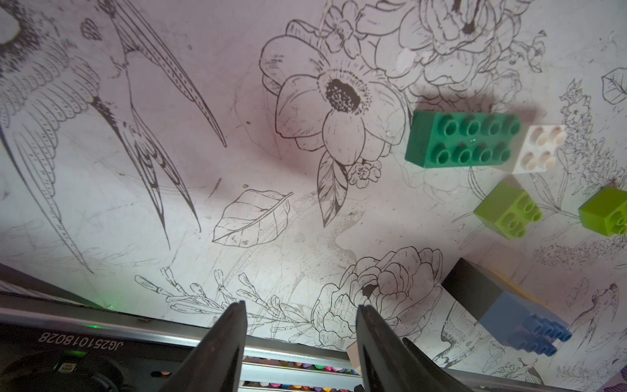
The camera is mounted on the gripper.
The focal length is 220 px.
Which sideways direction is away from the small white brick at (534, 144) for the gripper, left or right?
left
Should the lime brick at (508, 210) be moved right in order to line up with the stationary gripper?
no
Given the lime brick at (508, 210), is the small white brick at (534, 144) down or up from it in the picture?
up
